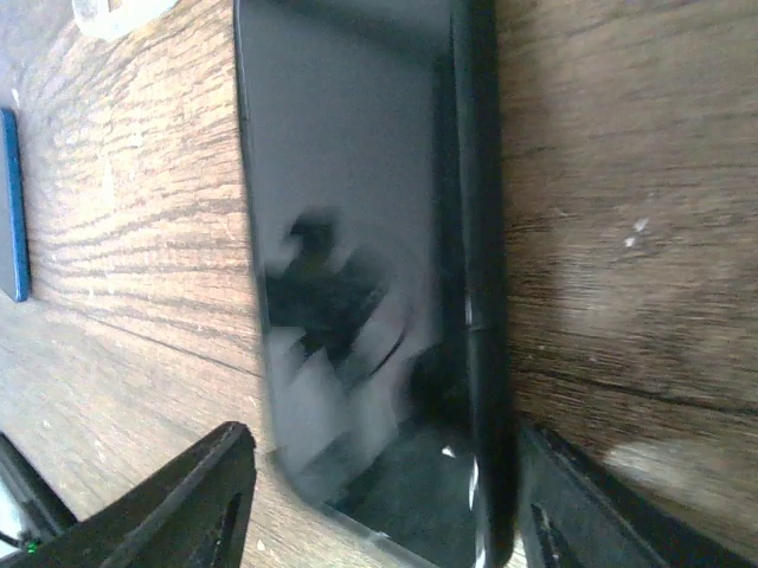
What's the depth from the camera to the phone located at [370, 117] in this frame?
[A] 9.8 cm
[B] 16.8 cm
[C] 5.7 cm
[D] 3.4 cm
[A] 9.8 cm
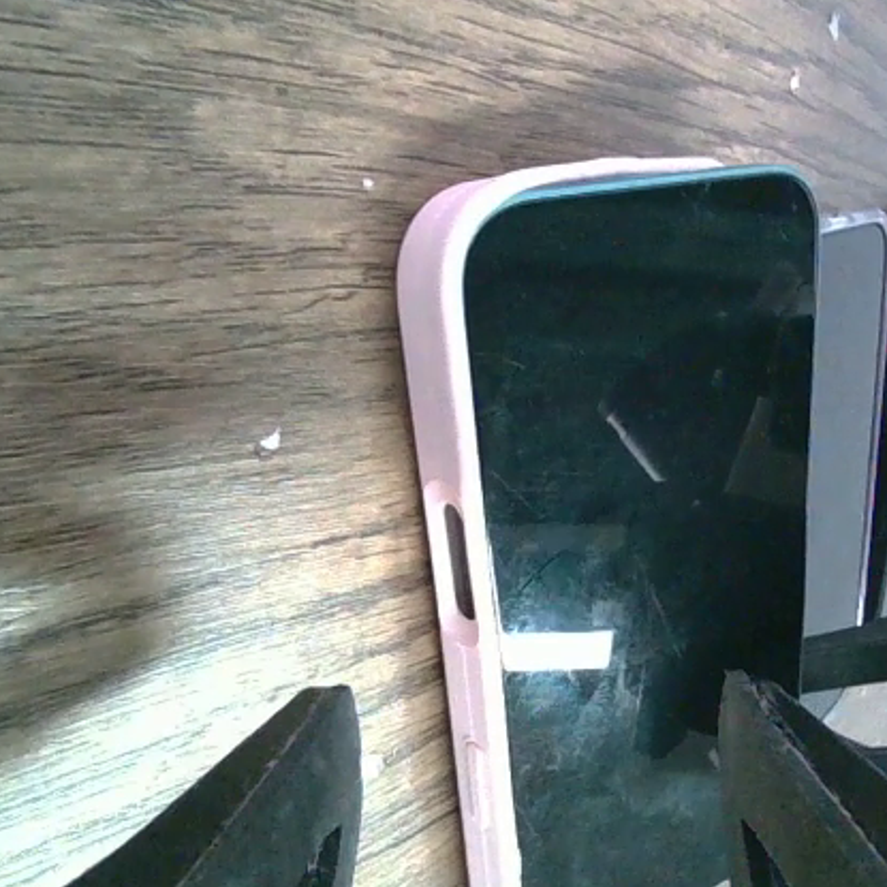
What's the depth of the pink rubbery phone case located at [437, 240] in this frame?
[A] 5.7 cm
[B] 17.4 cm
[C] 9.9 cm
[C] 9.9 cm
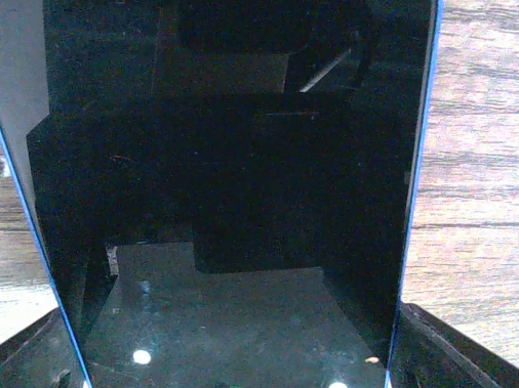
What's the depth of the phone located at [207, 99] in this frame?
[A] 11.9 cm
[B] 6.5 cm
[B] 6.5 cm
